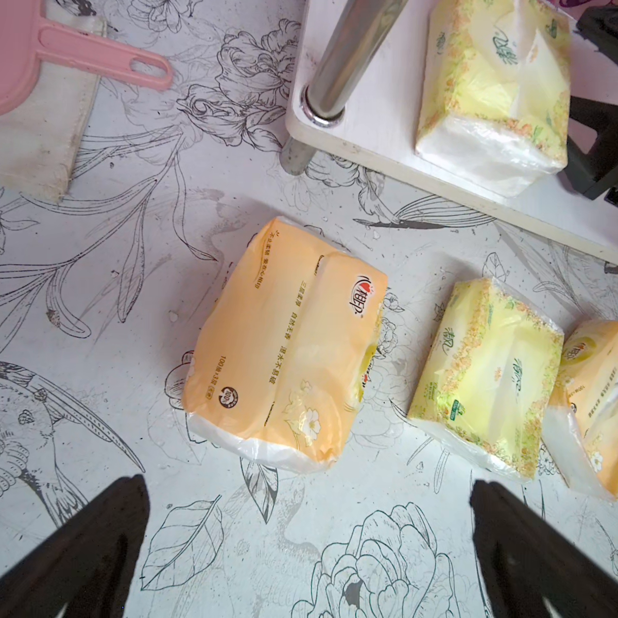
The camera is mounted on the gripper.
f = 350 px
**Question:** Where is the pale yellow tissue pack near (287, 344) left-right relative to the gripper fingers, and how far?
**Answer:** Left: 1.4 cm

**Question:** is the pink handle left of the jaws
a. No b. Yes
**Answer:** b

**Question:** gripper to the orange-yellow pack near (602, 417): go left or go right?
a. left b. right
**Answer:** b

